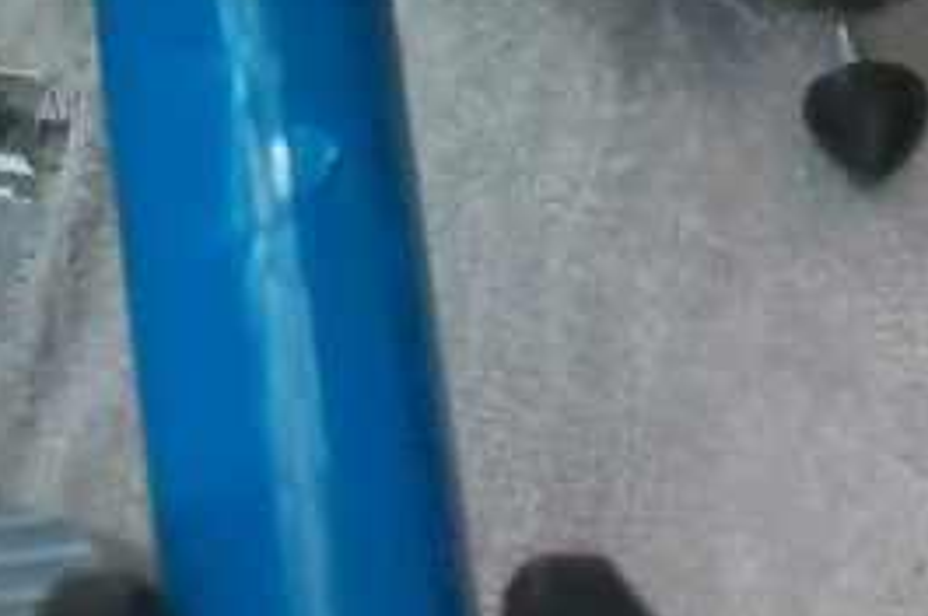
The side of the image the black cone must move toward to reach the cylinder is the left.
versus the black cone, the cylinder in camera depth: closer
